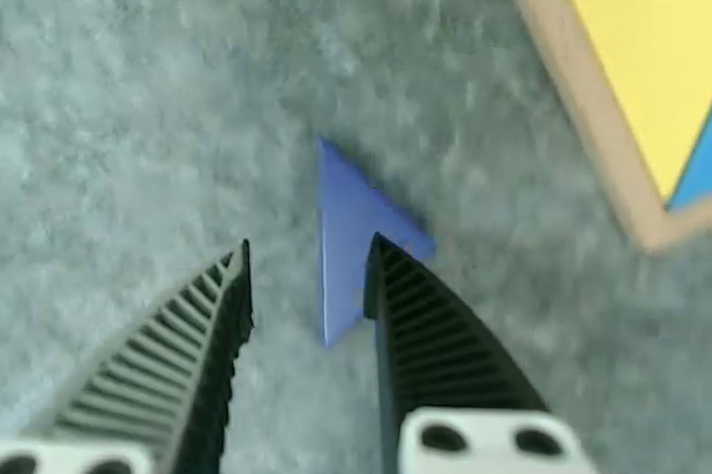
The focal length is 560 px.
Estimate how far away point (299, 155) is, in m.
0.17
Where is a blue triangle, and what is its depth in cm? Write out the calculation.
Pixel: (356, 212)
Opposite edges: (321, 242), (432, 239)
Size in the image = sqrt((432 - 321)**2 + (242 - 239)**2) = 111 px
Real size ~ 3.3 cm
Distance from the camera = focal length * real size / size in the image = 560 * 3.3 / 111 = 16.6 cm
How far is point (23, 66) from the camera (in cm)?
16.6
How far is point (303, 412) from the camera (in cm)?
19.0
